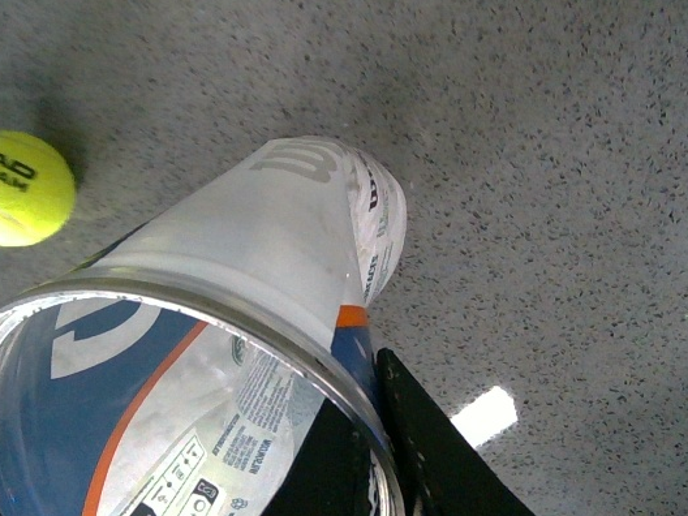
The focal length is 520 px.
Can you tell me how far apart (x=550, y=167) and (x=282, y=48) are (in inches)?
5.89

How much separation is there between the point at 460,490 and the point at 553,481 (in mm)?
286

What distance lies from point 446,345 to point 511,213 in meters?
0.083

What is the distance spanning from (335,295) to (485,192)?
0.649 ft

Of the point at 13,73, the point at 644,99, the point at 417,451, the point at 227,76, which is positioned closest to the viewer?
the point at 417,451

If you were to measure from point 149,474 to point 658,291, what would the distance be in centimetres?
25.6

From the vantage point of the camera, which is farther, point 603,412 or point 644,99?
point 603,412

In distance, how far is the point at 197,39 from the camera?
0.912 ft

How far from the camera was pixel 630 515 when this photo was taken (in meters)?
0.306

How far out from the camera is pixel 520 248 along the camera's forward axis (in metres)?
0.276

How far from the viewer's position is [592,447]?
299 mm

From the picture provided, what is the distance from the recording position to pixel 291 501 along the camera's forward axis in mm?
62

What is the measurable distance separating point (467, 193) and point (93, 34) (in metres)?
0.228

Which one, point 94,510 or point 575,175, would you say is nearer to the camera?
point 94,510

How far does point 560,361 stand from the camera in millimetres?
289

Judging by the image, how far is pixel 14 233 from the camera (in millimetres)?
278

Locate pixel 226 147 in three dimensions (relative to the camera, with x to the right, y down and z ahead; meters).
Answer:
(-0.067, -0.062, 0.292)

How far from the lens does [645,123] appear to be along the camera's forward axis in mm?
249

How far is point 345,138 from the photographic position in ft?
0.912

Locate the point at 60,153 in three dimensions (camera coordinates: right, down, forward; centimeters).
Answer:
(-17.6, -6.5, 31.2)

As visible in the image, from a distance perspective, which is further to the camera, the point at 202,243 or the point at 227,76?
the point at 227,76

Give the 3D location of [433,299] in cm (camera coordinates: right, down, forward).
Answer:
(4.9, 2.3, 29.3)

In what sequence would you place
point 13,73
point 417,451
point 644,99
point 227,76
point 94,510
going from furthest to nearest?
point 13,73 → point 227,76 → point 644,99 → point 94,510 → point 417,451
